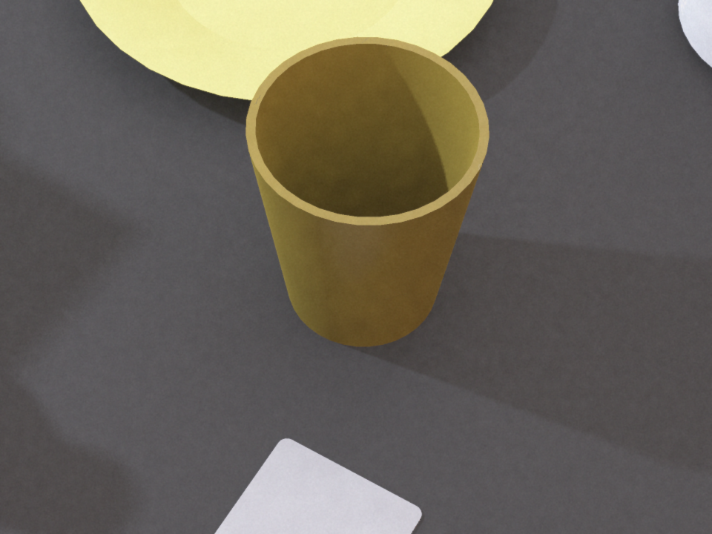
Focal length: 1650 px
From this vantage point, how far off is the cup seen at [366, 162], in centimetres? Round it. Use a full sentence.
The depth of the cup seen at [366, 162] is 57 cm.

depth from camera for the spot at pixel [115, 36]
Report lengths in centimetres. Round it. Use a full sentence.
The spot at pixel [115, 36] lies at roughly 63 cm from the camera.

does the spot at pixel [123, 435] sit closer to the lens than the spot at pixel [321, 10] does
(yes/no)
Yes.

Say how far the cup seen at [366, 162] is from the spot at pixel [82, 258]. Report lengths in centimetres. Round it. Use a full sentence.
As the crow flies, the cup seen at [366, 162] to the spot at pixel [82, 258] is 11 cm.

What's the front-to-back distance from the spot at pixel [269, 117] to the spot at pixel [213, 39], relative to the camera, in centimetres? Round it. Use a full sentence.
The distance from the camera to the spot at pixel [213, 39] exceeds that to the spot at pixel [269, 117] by 11 cm.

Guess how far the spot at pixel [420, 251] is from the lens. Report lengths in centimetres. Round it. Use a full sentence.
From the lens, the spot at pixel [420, 251] is about 52 cm away.

